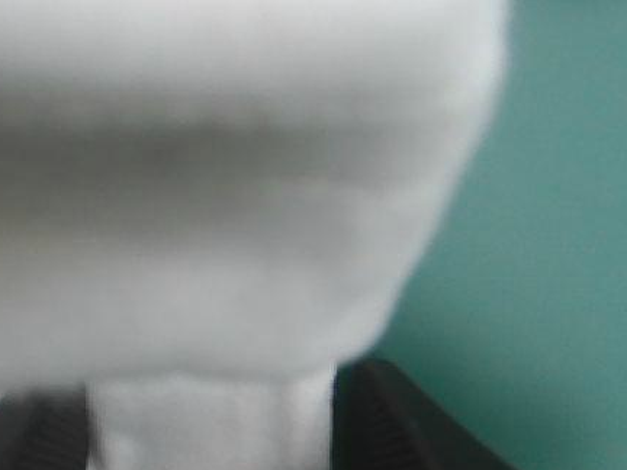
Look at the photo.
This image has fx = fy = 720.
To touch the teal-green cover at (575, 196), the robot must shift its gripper 0.060 meters to the right, 0.034 meters up and 0.013 meters forward.
